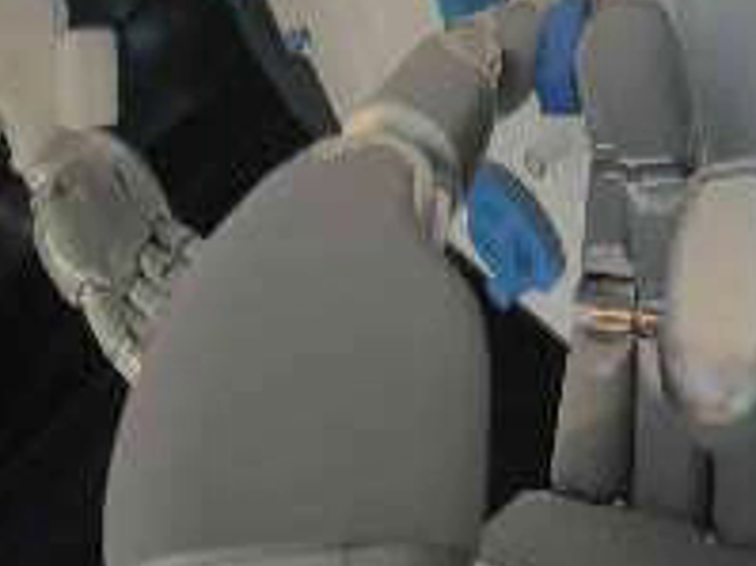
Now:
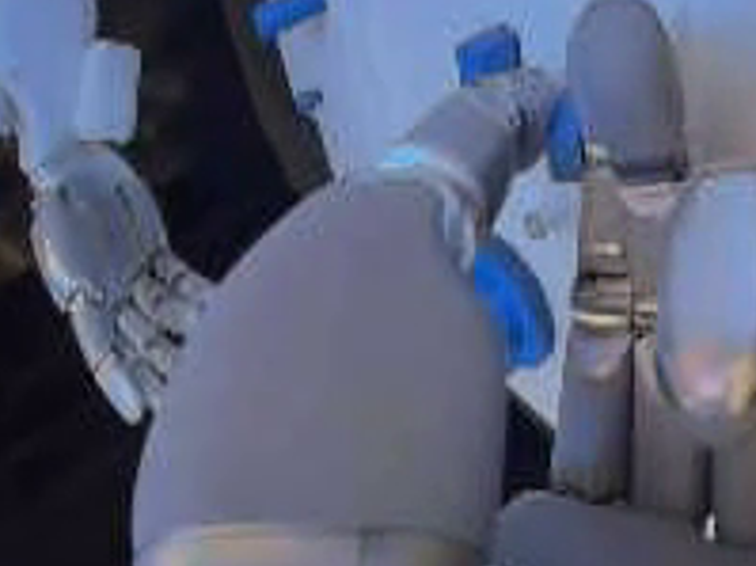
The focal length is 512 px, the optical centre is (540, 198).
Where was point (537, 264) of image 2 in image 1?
[542, 196]
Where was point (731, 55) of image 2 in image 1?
out of view
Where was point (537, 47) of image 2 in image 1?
out of view
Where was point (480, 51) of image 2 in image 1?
out of view
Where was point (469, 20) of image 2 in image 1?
out of view
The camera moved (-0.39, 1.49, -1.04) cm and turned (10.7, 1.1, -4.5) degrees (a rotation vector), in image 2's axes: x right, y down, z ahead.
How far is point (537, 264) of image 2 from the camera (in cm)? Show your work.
Match in image 1: (542, 196)
Lens distortion: too large to triangulate
Estimated depth ≈ 22.3 cm
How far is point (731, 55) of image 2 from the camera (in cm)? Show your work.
Match in image 1: out of view, so can't triangulate
Estimated depth ≈ 12.0 cm
